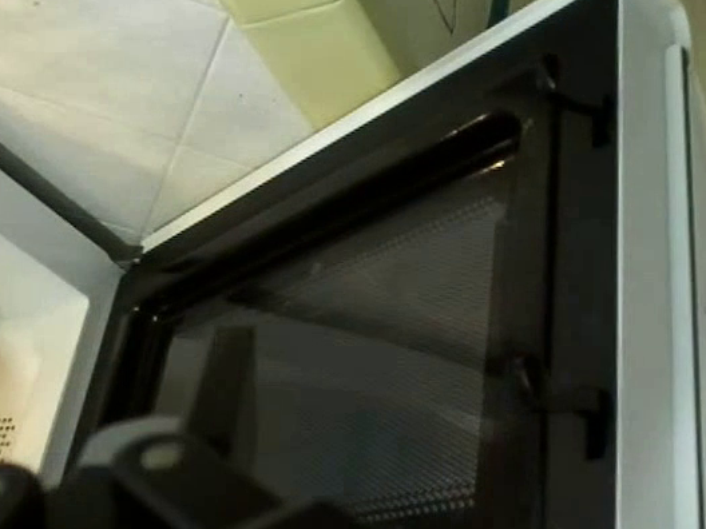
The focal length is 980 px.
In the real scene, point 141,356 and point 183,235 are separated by 70 mm, point to point.
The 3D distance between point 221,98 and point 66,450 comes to 205 mm.
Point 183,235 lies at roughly 544 mm from the camera.
